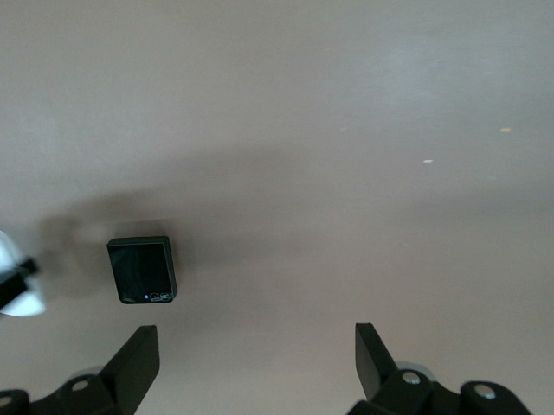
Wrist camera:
Q: Which direction of camera yaw, right or left, would take the mouse farther from the middle of the image?
A: right
Q: Trimming the picture from its right side, which would disappear sooner: the phone or the mouse?
A: the phone
Q: To line up the gripper with the phone, which way, left or right, should the phone be moved in the camera's view?
A: right
